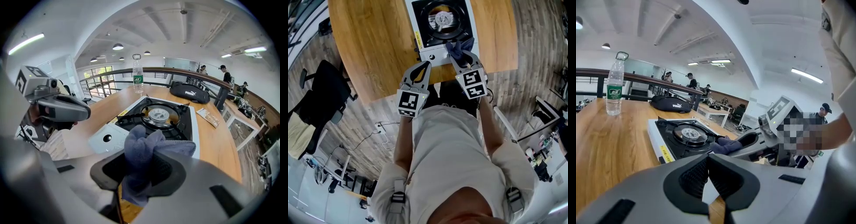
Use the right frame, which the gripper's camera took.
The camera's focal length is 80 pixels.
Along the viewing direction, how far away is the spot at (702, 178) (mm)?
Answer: Its depth is about 80 millimetres.
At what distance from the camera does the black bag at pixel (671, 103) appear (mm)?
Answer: Looks like 597 millimetres.
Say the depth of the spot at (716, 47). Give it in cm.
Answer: The camera is 328.6 centimetres from the spot at (716, 47).
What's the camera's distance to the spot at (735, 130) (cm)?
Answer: Roughly 320.9 centimetres.
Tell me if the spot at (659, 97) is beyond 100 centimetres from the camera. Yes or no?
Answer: no
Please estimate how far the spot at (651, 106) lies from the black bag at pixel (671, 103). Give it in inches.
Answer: It comes to 7.4 inches.
